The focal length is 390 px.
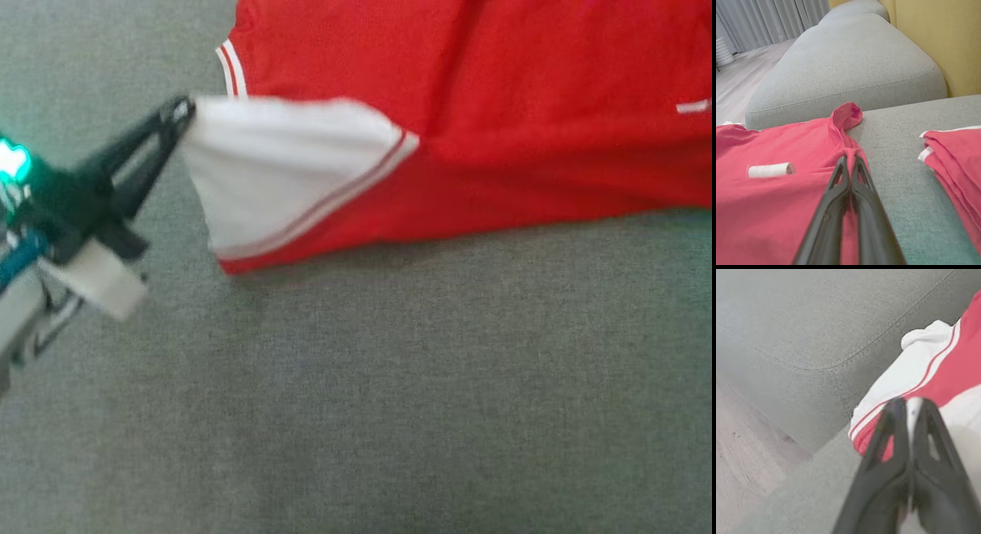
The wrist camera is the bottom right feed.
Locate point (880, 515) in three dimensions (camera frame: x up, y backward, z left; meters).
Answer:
(-0.021, -0.072, -0.006)

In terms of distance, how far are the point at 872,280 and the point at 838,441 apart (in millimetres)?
302

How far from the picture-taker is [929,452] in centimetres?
8.4

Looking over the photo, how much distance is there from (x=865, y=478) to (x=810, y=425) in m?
0.48

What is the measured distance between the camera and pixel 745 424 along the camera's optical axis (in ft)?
3.74

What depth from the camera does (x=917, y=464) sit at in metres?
0.08

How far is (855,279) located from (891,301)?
92mm

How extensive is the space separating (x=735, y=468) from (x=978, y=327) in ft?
2.74

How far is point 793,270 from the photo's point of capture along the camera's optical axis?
71.6cm

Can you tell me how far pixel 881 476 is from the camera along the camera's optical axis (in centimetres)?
7.9

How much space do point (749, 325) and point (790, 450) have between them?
0.37 m

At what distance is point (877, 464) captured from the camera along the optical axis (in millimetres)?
85

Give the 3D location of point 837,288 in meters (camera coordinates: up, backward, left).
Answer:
(0.168, -0.578, 0.015)

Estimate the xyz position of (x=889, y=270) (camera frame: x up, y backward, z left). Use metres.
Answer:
(0.191, -0.556, -0.059)

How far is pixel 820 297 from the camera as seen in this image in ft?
1.91

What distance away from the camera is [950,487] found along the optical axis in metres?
0.07

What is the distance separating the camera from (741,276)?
2.792 ft
